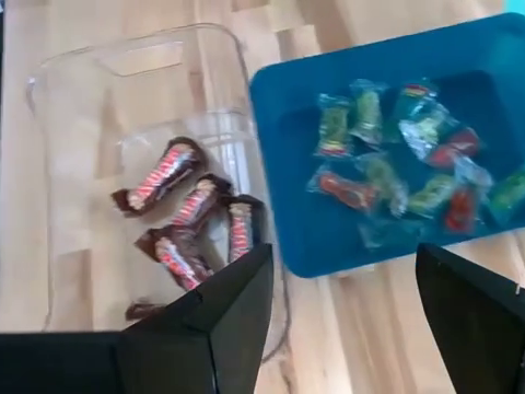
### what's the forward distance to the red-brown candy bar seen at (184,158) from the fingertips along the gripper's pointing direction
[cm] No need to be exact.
Approximately 23 centimetres.

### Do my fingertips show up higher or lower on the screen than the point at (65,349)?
Higher.

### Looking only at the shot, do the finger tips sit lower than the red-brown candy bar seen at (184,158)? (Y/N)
Y.

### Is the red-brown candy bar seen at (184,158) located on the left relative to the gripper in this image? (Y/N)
Y.

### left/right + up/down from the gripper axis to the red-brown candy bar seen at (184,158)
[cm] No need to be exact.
14 centimetres to the left, then 3 centimetres down.

